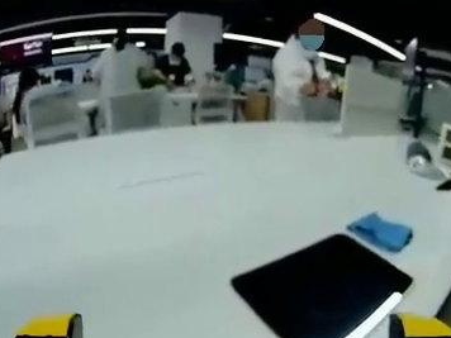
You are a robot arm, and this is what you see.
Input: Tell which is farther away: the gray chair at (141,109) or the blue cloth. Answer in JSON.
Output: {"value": "gray chair"}
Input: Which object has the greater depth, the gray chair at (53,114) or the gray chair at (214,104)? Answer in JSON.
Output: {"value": "gray chair at (214,104)"}
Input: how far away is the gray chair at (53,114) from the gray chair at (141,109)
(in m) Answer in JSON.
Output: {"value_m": 0.777}
